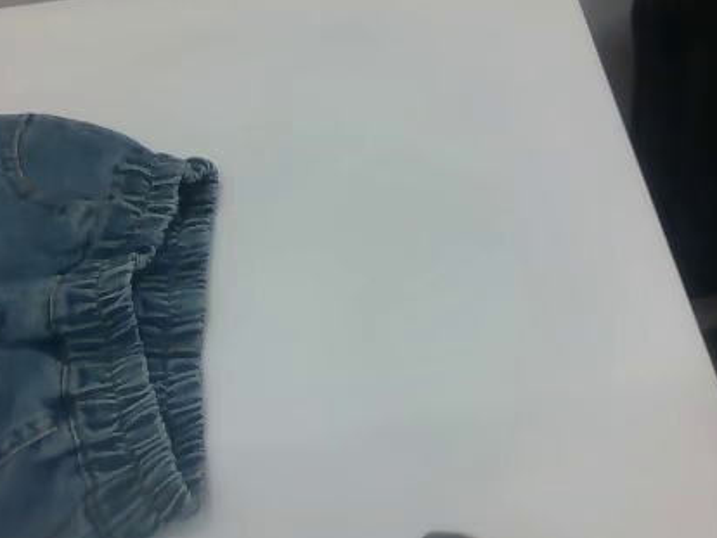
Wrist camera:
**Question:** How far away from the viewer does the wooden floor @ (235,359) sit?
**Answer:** wooden floor not visible

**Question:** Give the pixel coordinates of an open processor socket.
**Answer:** open processor socket not visible

**Question:** Can you estimate how far the waistband @ (148,350) is from point (679,512)?
**Answer:** 25.0 cm

**Question:** What distance is point (239,367) from the camera at?
**Answer:** 50.4 cm

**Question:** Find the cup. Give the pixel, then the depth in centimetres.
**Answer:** cup not found

